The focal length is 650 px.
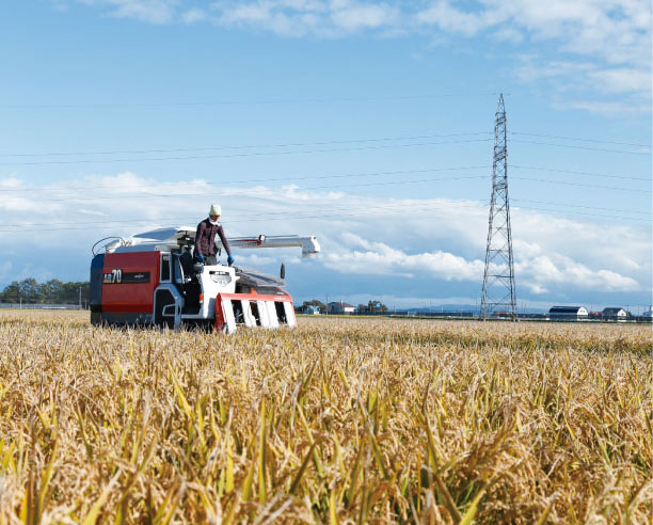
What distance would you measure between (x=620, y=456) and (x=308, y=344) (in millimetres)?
5406

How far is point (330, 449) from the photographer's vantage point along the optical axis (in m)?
3.09

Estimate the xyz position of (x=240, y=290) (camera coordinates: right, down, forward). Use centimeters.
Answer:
(-197, 65, 1490)

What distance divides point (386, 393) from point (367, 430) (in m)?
1.31

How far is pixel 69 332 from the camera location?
10844 mm

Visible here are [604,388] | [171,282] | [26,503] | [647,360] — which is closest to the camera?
[26,503]

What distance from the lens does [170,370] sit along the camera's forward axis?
14.4 ft

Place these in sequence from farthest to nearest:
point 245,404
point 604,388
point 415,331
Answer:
1. point 415,331
2. point 604,388
3. point 245,404

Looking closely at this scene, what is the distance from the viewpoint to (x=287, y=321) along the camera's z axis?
1521 cm

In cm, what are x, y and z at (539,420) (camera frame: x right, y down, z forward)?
(137, 102, 418)

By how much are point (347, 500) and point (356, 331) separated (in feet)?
43.6

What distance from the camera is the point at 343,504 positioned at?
8.06 feet

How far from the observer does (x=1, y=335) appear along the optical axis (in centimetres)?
994

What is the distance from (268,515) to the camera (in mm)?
2070

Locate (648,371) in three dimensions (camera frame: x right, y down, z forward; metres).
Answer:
(3.31, 1.13, 6.70)

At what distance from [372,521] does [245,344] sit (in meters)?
6.49

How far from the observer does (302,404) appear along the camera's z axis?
13.0 ft

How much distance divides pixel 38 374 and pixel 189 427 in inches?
104

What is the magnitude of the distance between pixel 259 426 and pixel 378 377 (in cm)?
200

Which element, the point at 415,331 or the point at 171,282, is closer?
the point at 171,282

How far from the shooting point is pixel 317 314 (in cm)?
7031

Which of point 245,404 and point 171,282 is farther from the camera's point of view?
point 171,282
